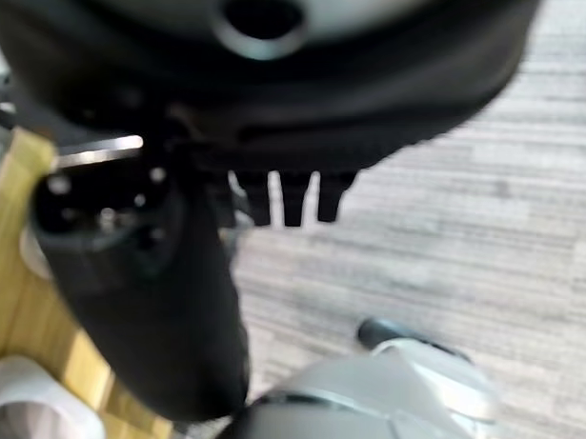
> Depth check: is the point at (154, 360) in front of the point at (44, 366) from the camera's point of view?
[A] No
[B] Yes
[B] Yes
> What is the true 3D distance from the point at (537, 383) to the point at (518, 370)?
2.8 cm
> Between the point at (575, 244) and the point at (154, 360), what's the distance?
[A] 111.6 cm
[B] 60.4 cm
[B] 60.4 cm
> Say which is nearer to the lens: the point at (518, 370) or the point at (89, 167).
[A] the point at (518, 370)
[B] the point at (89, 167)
[B] the point at (89, 167)
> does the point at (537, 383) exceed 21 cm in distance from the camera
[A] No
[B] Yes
[B] Yes
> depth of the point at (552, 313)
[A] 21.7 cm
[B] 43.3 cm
[B] 43.3 cm
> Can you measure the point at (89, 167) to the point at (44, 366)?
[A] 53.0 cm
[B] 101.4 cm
[A] 53.0 cm
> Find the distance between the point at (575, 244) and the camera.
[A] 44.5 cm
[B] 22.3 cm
[A] 44.5 cm
